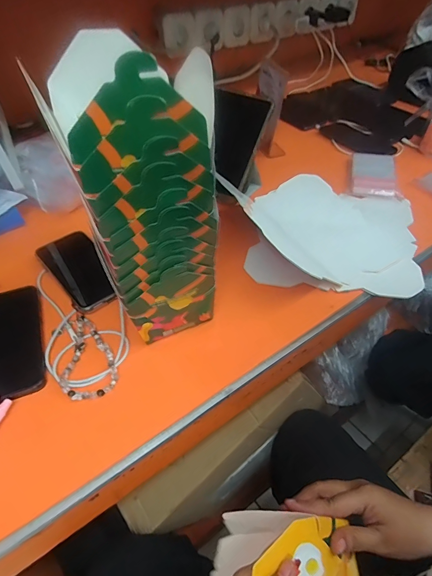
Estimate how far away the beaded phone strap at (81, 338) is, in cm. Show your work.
Edge pixels: (78, 313), (78, 401)
True size ≈ 10.1 cm
Size in the image = 401 - 313 = 88 px
Focal length ≈ 350 px
Distance from the camera = focal length × true size / size in the image = 350 × 10.1 / 88 = 40.2 cm
